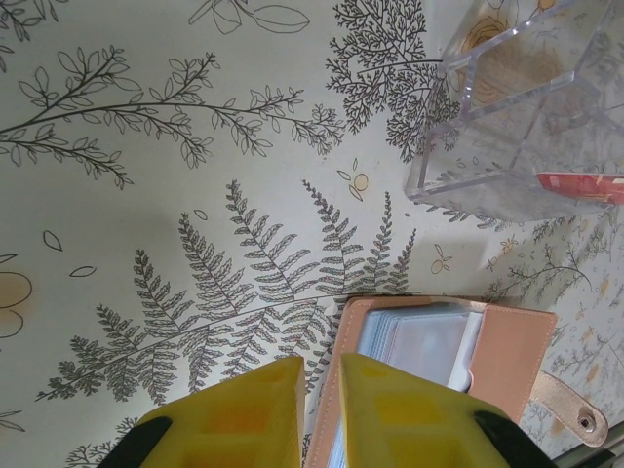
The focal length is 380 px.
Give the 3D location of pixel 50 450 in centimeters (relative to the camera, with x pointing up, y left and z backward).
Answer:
(-7.0, 8.6, -12.2)

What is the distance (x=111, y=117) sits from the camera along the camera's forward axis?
0.107 metres

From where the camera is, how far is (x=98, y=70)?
0.338 ft

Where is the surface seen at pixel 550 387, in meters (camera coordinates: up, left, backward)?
(-0.099, -0.152, -0.242)

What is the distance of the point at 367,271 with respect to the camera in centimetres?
17.7

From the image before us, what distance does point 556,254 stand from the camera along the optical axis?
272 millimetres

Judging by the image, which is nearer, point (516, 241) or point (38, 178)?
point (38, 178)

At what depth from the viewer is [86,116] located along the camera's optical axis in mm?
104

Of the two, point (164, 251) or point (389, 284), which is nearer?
point (164, 251)

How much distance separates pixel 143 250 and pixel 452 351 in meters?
0.165

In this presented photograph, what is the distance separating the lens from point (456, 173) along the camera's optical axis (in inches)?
7.41

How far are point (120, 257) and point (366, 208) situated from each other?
98 millimetres

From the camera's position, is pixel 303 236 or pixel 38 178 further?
pixel 303 236

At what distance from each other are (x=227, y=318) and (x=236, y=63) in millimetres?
90

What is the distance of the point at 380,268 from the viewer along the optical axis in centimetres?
18.1

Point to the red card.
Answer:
[581, 184]

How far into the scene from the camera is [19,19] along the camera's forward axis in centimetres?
9.2

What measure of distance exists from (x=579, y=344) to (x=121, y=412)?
376mm
